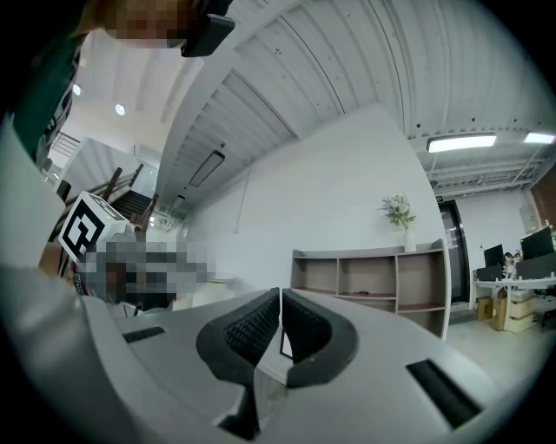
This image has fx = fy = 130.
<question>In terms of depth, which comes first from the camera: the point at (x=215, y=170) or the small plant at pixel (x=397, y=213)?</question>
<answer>The small plant at pixel (x=397, y=213).</answer>
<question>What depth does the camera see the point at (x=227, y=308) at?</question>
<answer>6.4 cm.</answer>
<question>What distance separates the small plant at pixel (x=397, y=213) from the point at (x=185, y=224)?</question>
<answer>535.5 cm.</answer>
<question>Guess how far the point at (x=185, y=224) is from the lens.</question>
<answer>410.9 cm.</answer>
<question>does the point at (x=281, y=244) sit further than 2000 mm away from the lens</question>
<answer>No.</answer>
